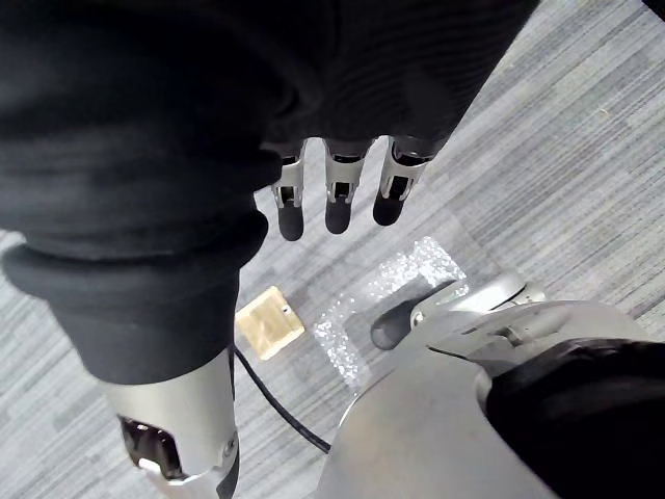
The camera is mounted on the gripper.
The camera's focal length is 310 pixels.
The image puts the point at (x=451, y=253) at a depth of 0.578 metres.
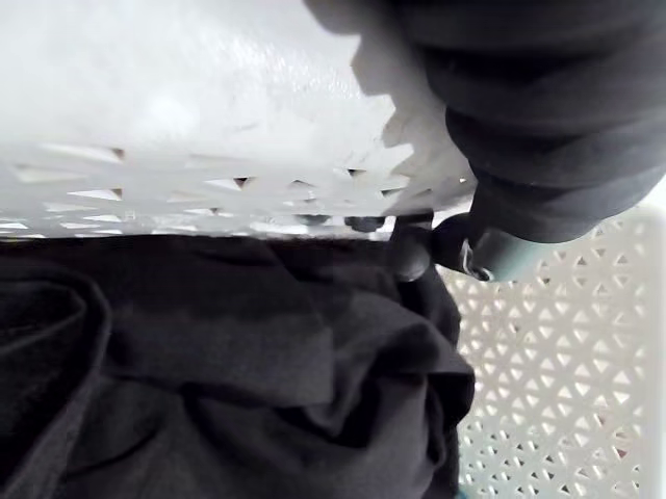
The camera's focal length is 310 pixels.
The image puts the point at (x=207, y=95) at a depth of 0.063 metres.
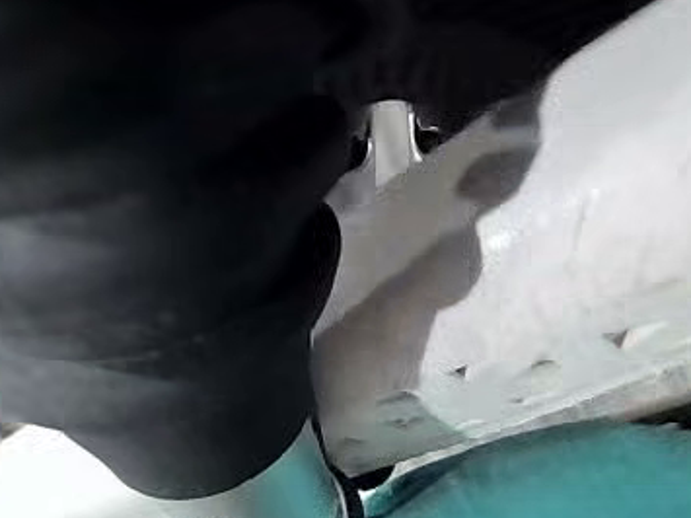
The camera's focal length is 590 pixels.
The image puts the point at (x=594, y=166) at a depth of 0.062 metres.
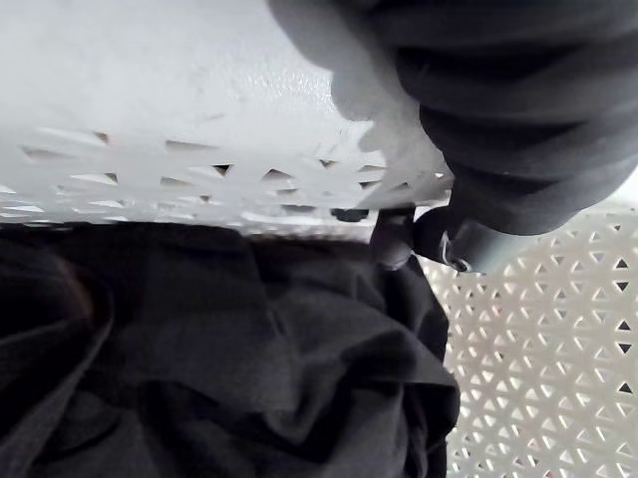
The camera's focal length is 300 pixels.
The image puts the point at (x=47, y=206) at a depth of 0.097 metres.
